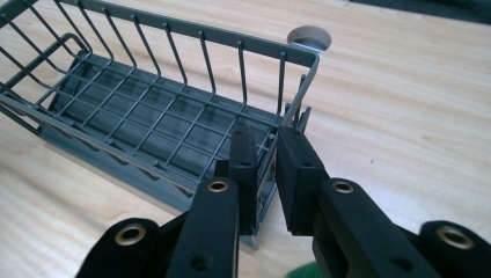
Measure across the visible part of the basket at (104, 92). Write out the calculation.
Actual span ≈ 13.7 cm
Edges: (126, 180), (164, 16)
Apparent span = √((164 − 126)² + (180 − 16)²) = 168 px
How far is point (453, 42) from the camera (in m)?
0.266
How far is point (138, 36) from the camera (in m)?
0.316
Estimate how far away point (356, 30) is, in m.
0.288
